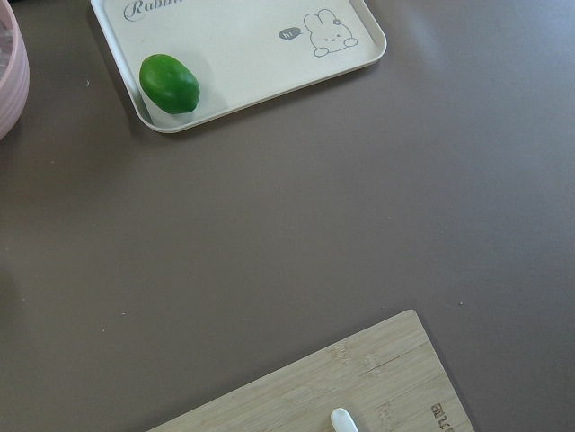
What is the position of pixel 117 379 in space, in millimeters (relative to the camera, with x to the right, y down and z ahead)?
(-146, 138, 358)

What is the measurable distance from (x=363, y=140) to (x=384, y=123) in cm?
3.5

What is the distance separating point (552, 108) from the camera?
506 millimetres

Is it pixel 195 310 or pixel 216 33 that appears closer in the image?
pixel 195 310

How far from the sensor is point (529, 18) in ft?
1.80

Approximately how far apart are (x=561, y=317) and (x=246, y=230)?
0.33 m

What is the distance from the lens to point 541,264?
43.8 cm

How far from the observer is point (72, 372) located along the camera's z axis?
355 mm

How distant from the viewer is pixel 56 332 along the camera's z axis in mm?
364

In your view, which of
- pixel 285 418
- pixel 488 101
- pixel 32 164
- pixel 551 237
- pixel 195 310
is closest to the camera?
pixel 285 418

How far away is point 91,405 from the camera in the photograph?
34.9 centimetres

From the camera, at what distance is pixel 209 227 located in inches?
16.13

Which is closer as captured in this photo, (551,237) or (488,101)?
(551,237)

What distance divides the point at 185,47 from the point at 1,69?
7.13 inches

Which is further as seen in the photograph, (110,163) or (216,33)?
(216,33)

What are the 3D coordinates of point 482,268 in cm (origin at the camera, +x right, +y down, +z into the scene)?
(20.0, 5.1, 42.9)

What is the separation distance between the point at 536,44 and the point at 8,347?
2.221 feet

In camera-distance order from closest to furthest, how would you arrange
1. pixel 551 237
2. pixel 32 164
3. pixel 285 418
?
pixel 285 418, pixel 32 164, pixel 551 237

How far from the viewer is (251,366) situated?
1.224 ft

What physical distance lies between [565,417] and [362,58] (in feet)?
1.40

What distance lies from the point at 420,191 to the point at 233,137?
20.9 cm

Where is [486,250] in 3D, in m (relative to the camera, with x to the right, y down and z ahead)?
(0.207, 0.033, 0.435)

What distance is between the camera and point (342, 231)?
424 mm
